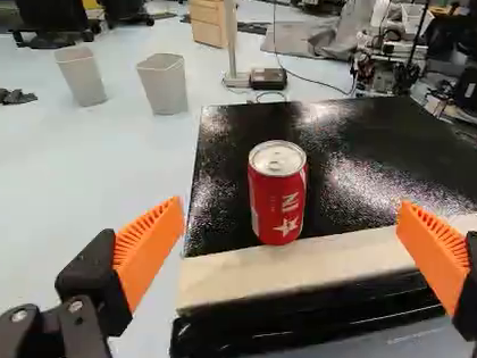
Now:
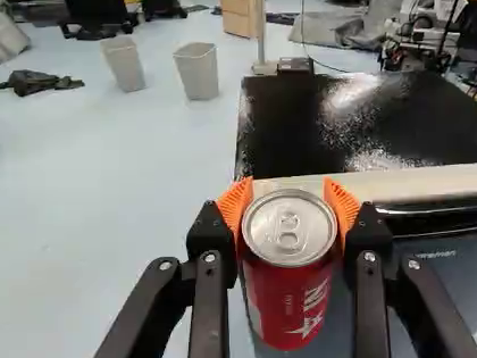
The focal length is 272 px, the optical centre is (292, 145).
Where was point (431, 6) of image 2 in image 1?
[399, 19]
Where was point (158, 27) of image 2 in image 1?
[122, 35]
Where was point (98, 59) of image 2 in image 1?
[53, 71]
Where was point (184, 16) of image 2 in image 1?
[151, 23]
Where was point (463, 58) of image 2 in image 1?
[431, 69]
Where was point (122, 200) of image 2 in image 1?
[75, 231]
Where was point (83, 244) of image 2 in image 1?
[29, 286]
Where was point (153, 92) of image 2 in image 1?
[115, 105]
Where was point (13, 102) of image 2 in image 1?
out of view
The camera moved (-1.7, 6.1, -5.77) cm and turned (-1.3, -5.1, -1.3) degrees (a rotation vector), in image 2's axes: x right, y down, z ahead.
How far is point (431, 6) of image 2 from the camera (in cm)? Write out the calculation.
Same point in image 1: (399, 19)
Lens distortion: small
With the camera's turn undone = (399, 19) rotated by (1.3, 5.1, 1.3) degrees = (433, 9)
Disparity in y = 9 - 6 = 3 px, too small to triangulate
Depth by eye ≈ 233.0 cm
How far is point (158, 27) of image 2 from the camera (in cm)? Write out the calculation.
Same point in image 1: (122, 35)
Lens distortion: small
With the camera's turn undone = (122, 35) rotated by (1.3, 5.1, 1.3) degrees = (155, 30)
Disparity in x = 155 - 158 = -3 px, too small to triangulate
Depth by eye ≈ 402.1 cm
